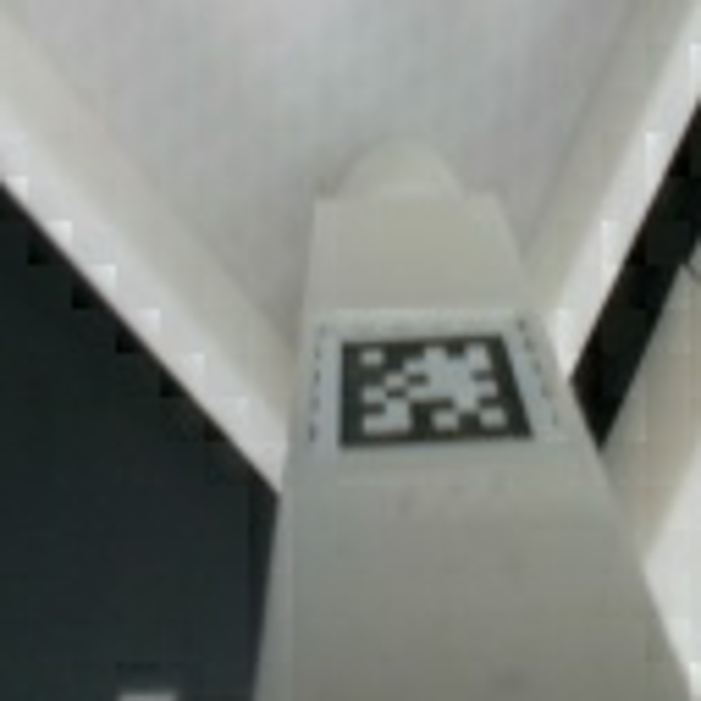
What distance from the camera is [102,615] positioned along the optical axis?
7.54 inches

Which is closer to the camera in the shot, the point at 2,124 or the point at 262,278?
the point at 2,124

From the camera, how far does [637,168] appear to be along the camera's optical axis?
145mm

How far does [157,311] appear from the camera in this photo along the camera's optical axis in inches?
5.90

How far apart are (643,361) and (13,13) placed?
0.433 feet

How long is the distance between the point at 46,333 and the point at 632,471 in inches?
4.70

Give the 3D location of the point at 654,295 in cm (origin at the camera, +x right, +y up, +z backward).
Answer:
(6.4, 0.6, -18.0)

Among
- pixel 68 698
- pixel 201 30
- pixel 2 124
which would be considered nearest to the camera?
pixel 2 124

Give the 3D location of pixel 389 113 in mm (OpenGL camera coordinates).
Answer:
(8, 27, -172)

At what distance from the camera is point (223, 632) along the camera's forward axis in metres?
0.192

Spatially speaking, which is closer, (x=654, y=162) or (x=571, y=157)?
(x=654, y=162)

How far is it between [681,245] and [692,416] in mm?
27

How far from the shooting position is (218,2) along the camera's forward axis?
0.168 m

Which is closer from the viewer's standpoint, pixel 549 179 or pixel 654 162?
pixel 654 162

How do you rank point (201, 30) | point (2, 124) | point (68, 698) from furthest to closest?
point (68, 698) → point (201, 30) → point (2, 124)

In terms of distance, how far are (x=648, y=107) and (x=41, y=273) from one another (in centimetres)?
11.8

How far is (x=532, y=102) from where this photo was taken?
17.2 centimetres

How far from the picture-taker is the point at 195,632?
7.58 inches

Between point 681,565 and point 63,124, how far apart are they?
0.397ft

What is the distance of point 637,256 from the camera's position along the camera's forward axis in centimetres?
17.9

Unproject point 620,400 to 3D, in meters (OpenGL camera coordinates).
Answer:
(0.058, -0.006, -0.184)

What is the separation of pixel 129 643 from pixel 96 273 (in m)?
0.062

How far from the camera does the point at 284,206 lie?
0.175 m
